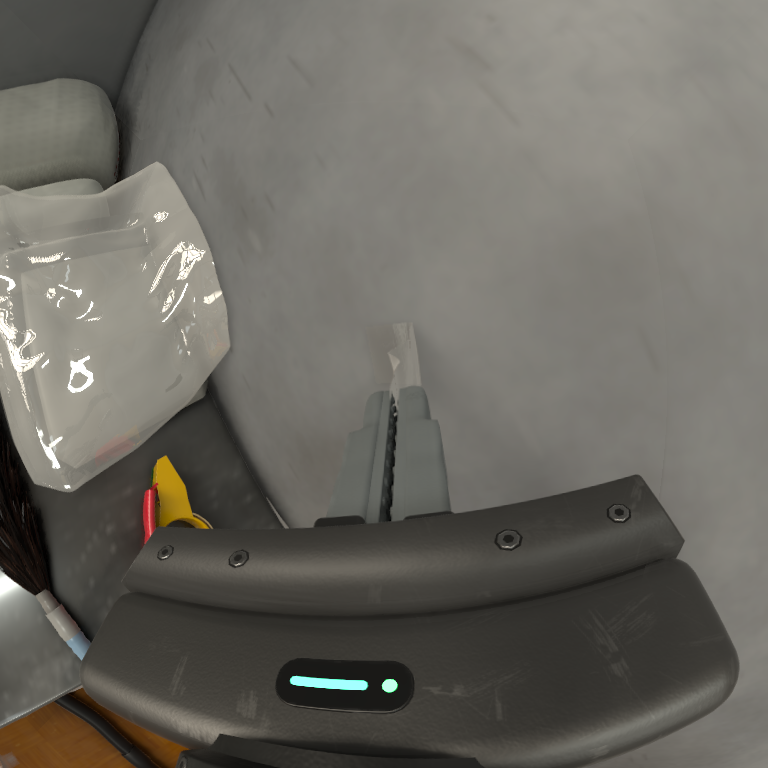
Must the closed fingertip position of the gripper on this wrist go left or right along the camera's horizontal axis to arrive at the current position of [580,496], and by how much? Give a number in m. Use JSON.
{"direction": "right", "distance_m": 0.029}

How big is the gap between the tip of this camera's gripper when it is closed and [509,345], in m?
0.10

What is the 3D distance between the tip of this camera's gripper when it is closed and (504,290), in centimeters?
10.9

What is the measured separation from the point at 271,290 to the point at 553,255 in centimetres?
26.1

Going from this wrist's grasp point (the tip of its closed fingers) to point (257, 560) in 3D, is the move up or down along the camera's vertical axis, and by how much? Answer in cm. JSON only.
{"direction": "down", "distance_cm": 2.3}

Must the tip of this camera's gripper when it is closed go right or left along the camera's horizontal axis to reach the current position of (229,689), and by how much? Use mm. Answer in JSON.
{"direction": "left", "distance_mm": 29}

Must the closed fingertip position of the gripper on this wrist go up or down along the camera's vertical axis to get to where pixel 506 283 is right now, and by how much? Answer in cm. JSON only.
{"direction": "up", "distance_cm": 7.1}

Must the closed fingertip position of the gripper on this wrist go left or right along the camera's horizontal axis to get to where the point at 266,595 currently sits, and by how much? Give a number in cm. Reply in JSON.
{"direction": "left", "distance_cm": 2.7}

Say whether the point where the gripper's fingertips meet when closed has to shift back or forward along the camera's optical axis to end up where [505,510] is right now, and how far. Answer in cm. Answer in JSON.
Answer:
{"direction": "back", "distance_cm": 9.2}

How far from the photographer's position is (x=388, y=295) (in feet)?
0.85

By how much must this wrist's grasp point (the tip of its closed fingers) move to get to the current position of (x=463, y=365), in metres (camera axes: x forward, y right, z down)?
(0.088, 0.047, -0.023)

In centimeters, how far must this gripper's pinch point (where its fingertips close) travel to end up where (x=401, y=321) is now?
12.0

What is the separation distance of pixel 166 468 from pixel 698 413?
484 mm

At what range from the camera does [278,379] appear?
0.38 m

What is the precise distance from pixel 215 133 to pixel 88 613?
0.58 meters

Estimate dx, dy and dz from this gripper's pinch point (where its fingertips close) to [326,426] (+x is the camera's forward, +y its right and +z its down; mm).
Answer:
(198, -63, 31)

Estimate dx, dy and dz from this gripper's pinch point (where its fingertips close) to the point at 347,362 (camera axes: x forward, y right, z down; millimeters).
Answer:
(153, -38, -29)

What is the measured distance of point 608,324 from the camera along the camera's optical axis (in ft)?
0.57

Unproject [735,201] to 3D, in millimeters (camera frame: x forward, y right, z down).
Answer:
(104, 181, -94)

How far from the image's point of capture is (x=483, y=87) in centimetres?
16.3
